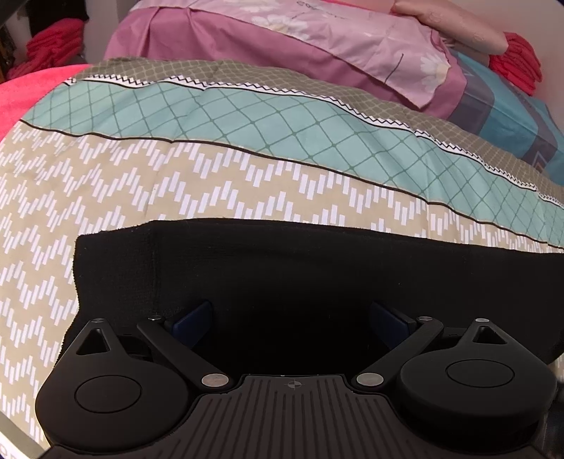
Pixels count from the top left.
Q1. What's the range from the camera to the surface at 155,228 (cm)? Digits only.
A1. 14.9

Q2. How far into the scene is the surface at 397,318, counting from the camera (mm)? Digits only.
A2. 109

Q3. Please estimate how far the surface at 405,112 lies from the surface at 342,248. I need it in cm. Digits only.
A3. 22.8

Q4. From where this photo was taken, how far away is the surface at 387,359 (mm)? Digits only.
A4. 71

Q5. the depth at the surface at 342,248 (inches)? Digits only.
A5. 7.0

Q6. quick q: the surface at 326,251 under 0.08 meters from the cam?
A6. Nope.

